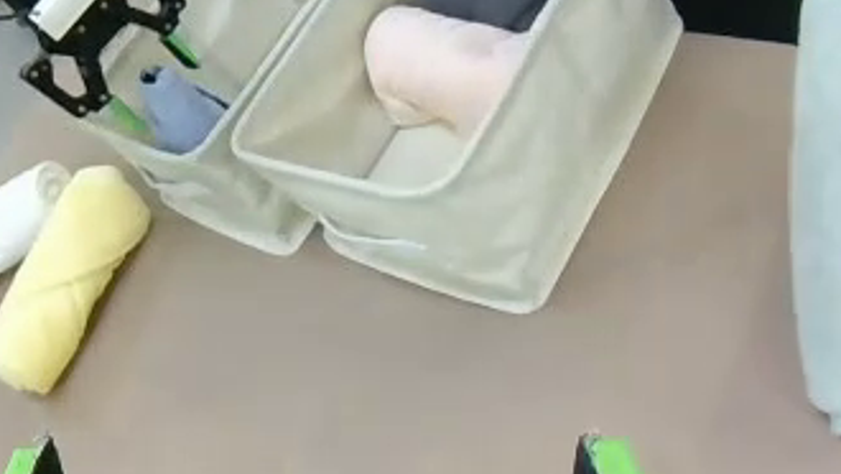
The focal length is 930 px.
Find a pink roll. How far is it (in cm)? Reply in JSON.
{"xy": [447, 70], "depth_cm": 68.6}
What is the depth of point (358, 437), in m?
0.645
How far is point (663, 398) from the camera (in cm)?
52.8
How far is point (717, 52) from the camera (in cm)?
64.1
